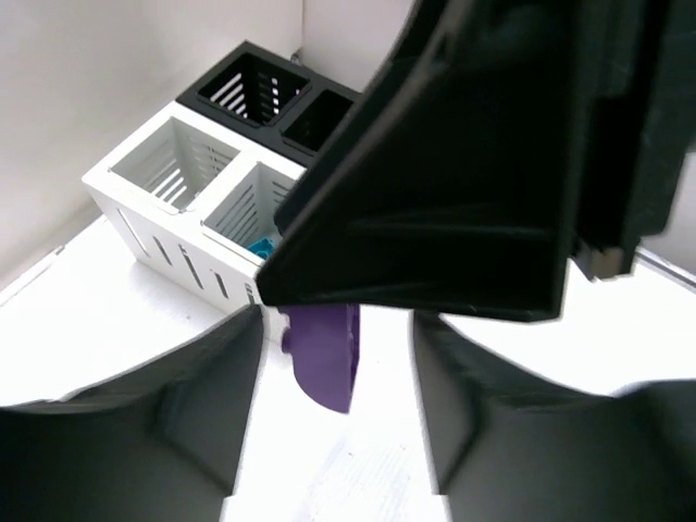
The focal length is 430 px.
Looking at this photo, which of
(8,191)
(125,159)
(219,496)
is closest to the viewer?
(219,496)

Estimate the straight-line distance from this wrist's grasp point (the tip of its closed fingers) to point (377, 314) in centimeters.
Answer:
29.3

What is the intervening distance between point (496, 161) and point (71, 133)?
0.45 meters

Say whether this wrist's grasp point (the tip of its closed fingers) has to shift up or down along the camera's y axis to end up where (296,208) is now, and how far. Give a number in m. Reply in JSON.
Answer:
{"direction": "up", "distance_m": 0.036}

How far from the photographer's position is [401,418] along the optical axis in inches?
15.43

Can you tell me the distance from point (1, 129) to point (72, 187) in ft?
0.31

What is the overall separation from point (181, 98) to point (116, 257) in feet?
0.58

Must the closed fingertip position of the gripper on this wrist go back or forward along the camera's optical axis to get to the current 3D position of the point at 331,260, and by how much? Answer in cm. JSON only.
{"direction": "back", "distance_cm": 3.7}

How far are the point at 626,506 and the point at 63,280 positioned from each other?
492 mm

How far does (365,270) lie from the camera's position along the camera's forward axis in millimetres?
113

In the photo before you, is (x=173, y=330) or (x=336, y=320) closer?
(x=336, y=320)

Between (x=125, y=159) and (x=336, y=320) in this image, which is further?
(x=125, y=159)

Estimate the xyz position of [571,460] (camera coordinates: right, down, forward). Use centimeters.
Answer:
(2.5, 2.2, 4.7)

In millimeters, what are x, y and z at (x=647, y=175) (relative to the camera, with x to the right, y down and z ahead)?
(60, -18, 85)

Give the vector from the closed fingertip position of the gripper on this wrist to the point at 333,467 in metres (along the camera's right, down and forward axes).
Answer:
(-0.010, 0.157, 0.217)

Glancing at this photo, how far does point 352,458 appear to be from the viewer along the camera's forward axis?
371 mm

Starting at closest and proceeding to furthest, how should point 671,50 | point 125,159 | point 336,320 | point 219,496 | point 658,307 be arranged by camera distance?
point 671,50 < point 219,496 < point 336,320 < point 125,159 < point 658,307

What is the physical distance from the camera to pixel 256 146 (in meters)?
0.36

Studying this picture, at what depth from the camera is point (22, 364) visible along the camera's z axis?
37.7cm

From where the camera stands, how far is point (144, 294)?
0.42m

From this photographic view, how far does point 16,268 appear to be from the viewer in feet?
1.41

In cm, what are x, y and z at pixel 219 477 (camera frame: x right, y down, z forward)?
(-3.1, 5.0, 9.9)

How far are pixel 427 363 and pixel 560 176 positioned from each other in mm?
57

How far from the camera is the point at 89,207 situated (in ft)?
1.53

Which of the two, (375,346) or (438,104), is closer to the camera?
(438,104)

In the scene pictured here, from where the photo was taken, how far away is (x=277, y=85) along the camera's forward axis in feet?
1.41
